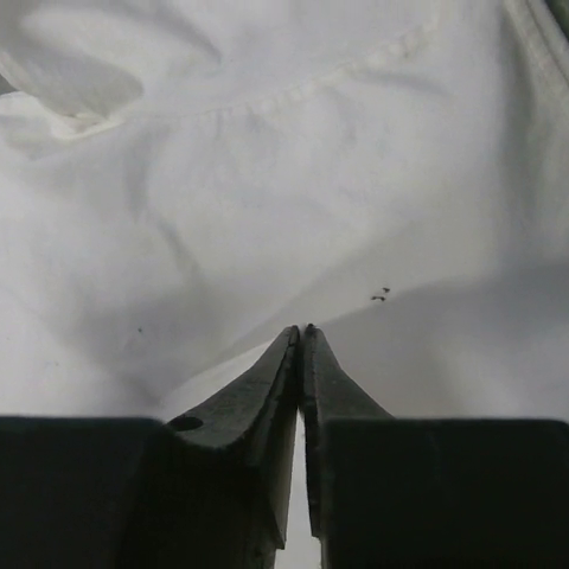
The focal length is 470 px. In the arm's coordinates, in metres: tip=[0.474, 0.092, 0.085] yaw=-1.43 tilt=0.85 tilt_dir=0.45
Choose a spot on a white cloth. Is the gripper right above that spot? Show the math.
White cloth: at (208, 177)
Going straight down, the gripper lands at: (359, 311)
Error right in the picture ~ -0.077 m
Error up in the picture ~ 0.064 m
Picture right, in the arm's axes = (cos(yaw), sin(yaw)) = (cos(-1.43), sin(-1.43)) = (0.140, -0.990)
Picture up, in the arm's axes = (-sin(yaw), cos(yaw)) = (0.990, 0.140)
Move = error right * picture right + error up * picture up = -0.077 * (0.140, -0.990) + 0.064 * (0.990, 0.140) = (0.053, 0.085) m
Goal = tip + move = (0.474, 0.092) + (0.053, 0.085) = (0.527, 0.177) m
Length of the move = sqrt(0.053**2 + 0.085**2) = 0.100 m
Lined up (within 0.02 m)? 0.100 >= 0.02, so no
